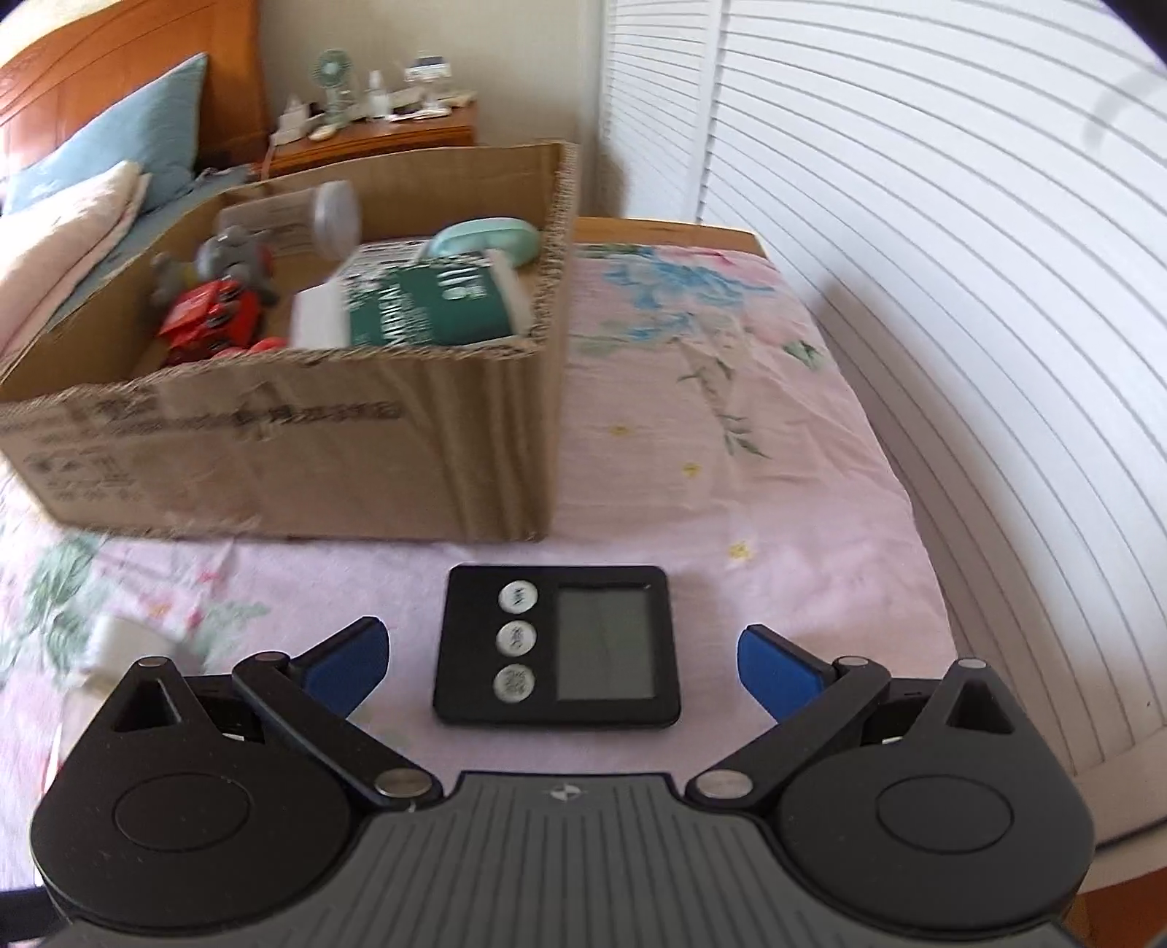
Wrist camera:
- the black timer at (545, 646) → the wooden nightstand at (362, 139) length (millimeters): 1087
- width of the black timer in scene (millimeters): 67
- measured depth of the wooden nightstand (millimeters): 839
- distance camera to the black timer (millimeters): 150
